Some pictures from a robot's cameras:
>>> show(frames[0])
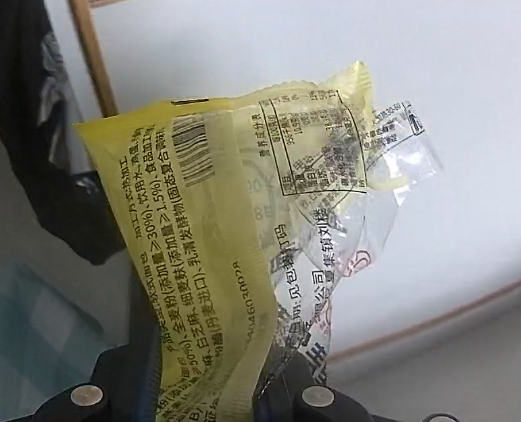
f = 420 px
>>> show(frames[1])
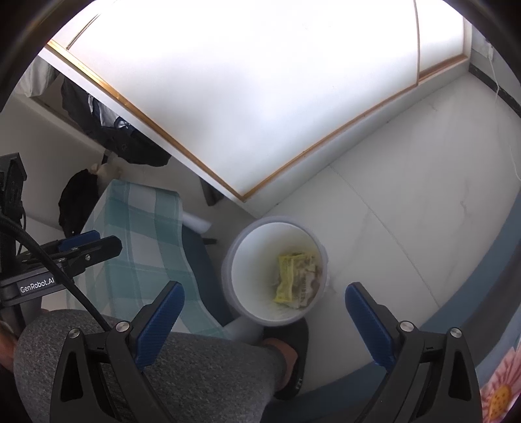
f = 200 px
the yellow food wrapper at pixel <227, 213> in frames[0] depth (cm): 9.6
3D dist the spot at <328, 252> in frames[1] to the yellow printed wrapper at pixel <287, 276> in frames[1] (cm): 14.0
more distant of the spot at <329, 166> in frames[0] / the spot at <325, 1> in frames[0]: spot at <325, 1> in frames[0]
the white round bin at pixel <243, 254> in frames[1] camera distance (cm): 41.0
